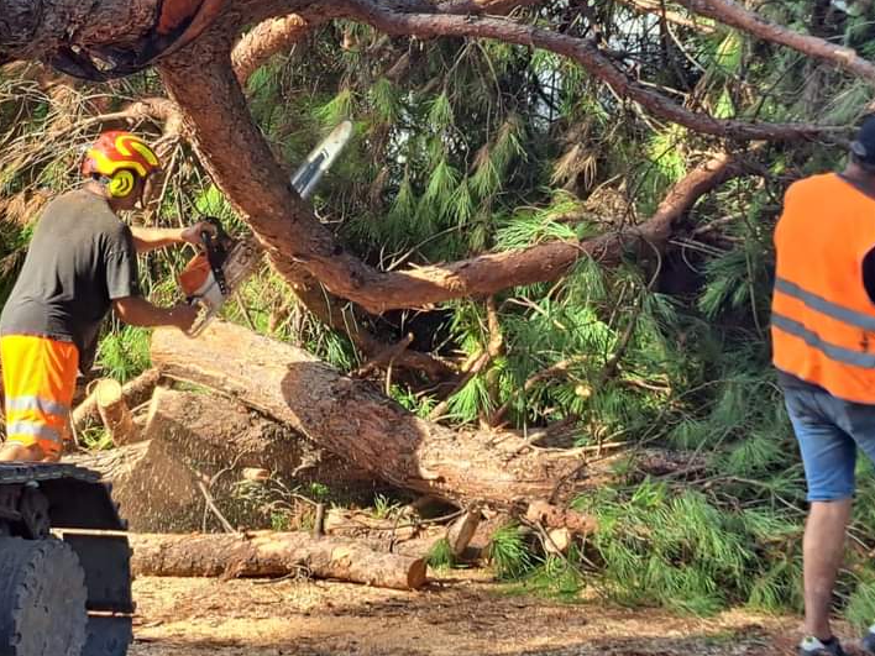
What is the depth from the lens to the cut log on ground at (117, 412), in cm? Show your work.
Edges: (99, 380), (125, 444)
Real size parallel to the image plane ≈ 33.4 cm
Apparent size = sqrt((125 - 99)^2 + (444 - 380)^2) = 69 px
Focal length ≈ 1340 px
Depth = focal length * real size / apparent size = 1340 * 33.4 / 69 = 648.6 cm
